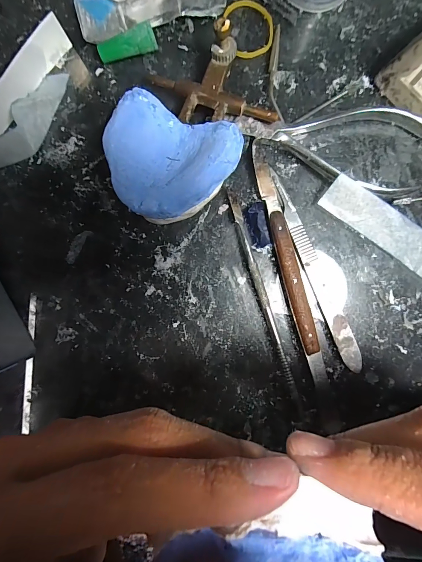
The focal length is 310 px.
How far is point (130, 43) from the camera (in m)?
0.171
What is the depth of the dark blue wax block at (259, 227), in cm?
18.4
